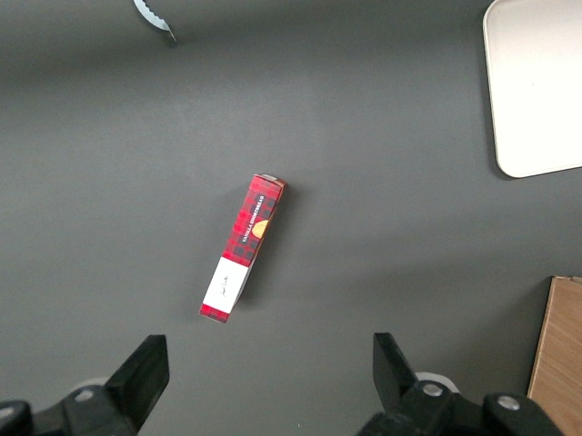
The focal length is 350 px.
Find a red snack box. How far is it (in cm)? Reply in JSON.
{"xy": [242, 247], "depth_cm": 47.6}
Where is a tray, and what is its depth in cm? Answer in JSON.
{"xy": [536, 92], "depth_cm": 51.8}
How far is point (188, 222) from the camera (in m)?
0.560
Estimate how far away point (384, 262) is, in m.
0.563
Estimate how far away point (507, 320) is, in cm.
57.2
